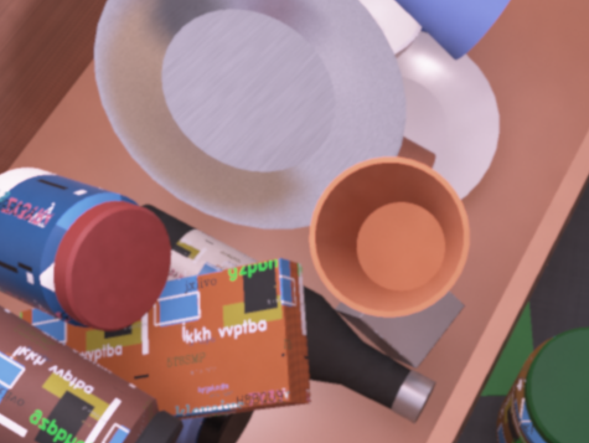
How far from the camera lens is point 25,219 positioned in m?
0.524

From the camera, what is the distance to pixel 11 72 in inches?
27.19

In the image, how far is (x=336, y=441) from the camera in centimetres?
64.5

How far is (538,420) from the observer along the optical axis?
52.1cm

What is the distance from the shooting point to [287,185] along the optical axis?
59.1 cm

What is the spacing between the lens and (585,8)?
2.508ft

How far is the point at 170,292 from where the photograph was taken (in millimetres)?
553

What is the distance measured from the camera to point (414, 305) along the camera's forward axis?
51.7 cm

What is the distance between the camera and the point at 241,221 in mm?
559
